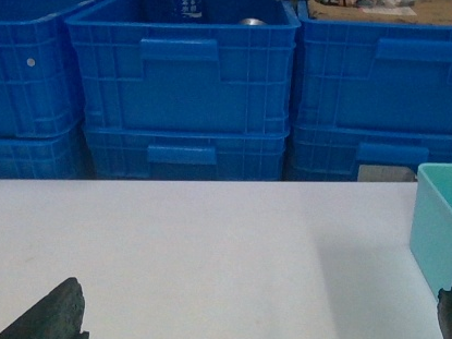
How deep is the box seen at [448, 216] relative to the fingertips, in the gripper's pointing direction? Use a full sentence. The remaining forward travel before the fingers are even with the box seen at [448, 216] is 0.249 m.
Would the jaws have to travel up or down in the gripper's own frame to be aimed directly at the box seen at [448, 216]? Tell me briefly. It's down.
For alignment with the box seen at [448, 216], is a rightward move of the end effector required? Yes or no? Yes.
